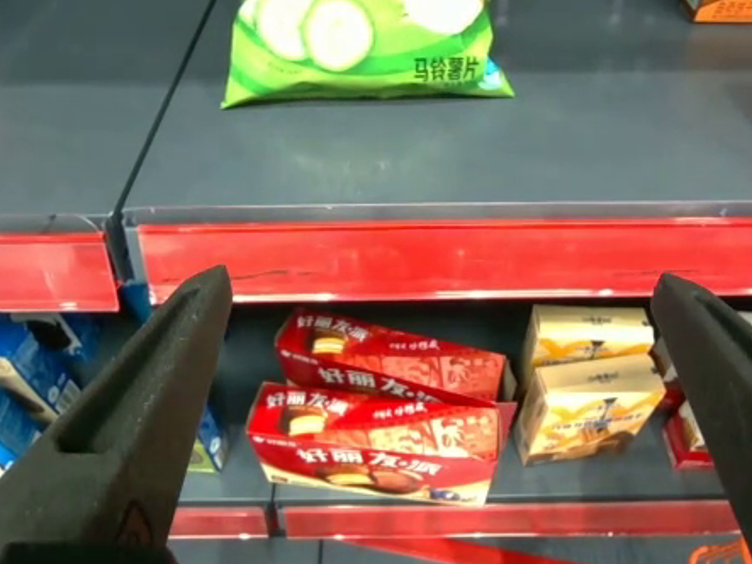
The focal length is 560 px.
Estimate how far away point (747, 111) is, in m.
0.353
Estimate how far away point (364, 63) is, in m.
0.310
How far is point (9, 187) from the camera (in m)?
0.282
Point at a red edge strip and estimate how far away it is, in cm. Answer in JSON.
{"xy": [545, 253], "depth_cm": 29.5}
